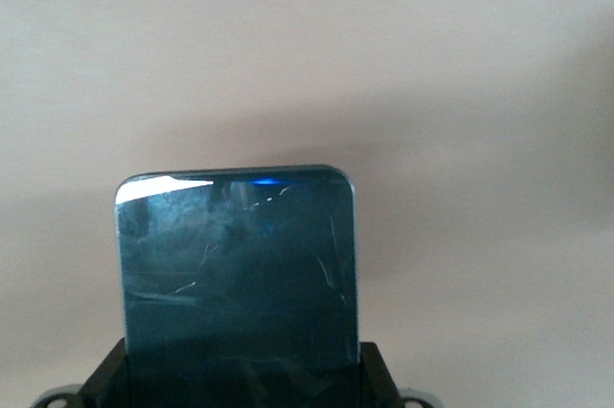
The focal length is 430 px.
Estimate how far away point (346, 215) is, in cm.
13.2
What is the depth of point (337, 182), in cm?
13.1
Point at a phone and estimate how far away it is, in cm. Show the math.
Position in the image: (237, 256)
Opposite edges: (124, 305), (356, 294)
Apparent span = √((356 - 124)² + (305 - 294)²) = 232 px
Physical span ≈ 7.2 cm
Distance from the camera = focal length · physical span / apparent span = 430 · 7.2 / 232 = 13.3 cm
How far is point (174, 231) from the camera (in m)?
0.13
